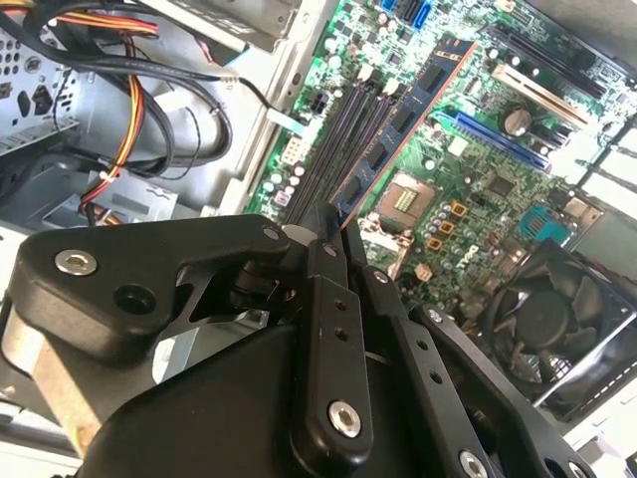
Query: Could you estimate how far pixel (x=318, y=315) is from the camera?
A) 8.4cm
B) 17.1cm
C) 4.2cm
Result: A) 8.4cm
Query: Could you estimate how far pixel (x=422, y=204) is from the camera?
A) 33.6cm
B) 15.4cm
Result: A) 33.6cm
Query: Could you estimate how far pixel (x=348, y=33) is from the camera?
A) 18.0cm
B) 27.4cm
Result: B) 27.4cm
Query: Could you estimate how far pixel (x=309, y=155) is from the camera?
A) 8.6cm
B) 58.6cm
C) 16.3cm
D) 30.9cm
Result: D) 30.9cm
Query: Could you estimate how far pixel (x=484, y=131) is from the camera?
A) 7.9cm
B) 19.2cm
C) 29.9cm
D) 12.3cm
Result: C) 29.9cm
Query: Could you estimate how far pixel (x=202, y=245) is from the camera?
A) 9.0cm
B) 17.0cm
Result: A) 9.0cm
